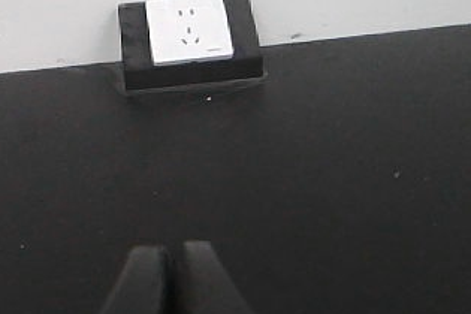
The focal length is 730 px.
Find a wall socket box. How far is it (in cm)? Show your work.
Position in the image: (192, 41)
Opposite edges: (122, 48), (256, 34)
Size in the image = √((256 − 122)² + (48 − 34)²) = 135 px
Actual size ≈ 14.3 cm
Distance from the camera = focal length × actual size / size in the image = 730 × 14.3 / 135 = 77.3 cm
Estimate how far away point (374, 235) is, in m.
0.52
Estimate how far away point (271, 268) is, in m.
0.49
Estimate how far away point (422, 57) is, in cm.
78.9
